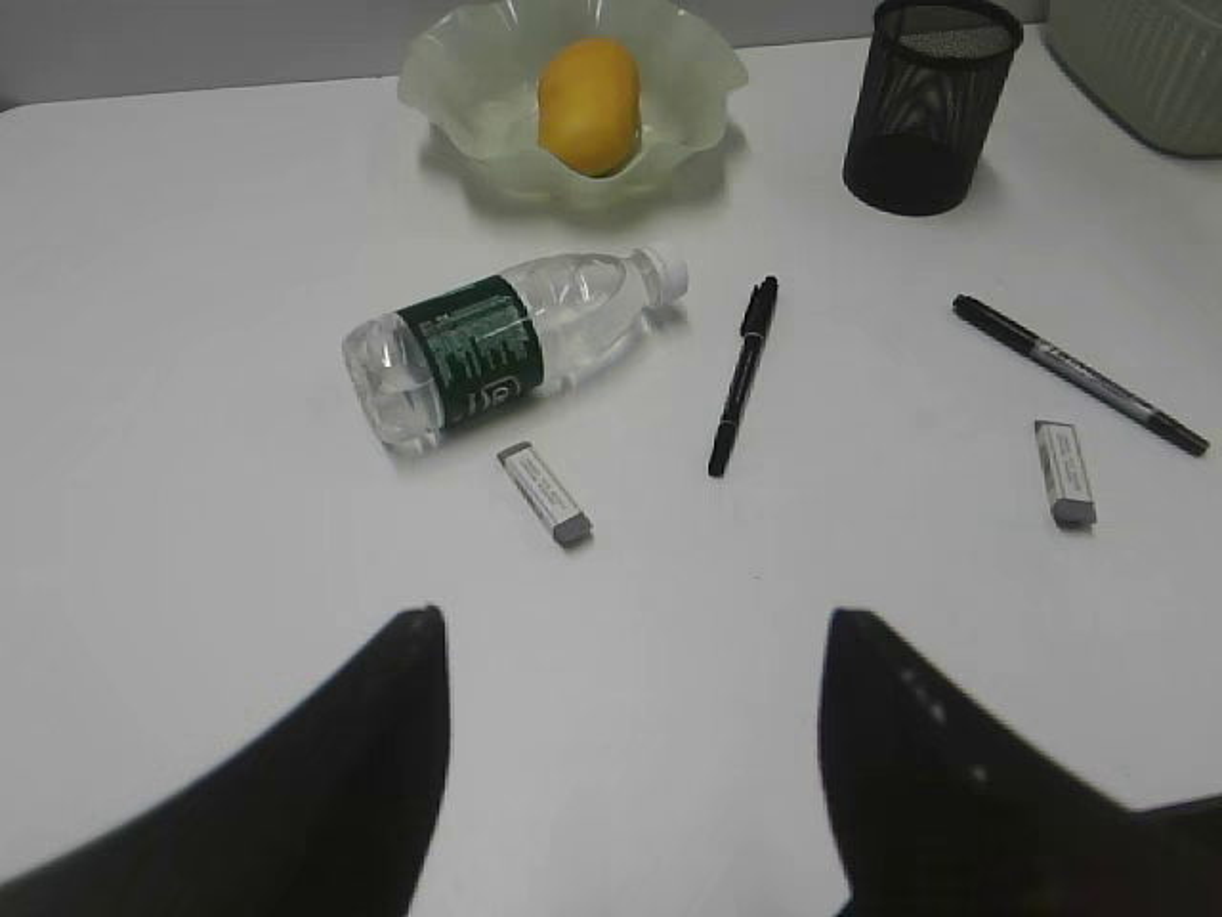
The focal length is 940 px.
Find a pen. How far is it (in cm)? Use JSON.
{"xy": [969, 310], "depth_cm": 50.9}
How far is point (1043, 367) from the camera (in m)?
0.490
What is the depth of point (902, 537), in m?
0.418
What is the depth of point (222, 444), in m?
0.450
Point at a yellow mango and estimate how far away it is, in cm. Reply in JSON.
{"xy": [587, 85], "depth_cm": 55.9}
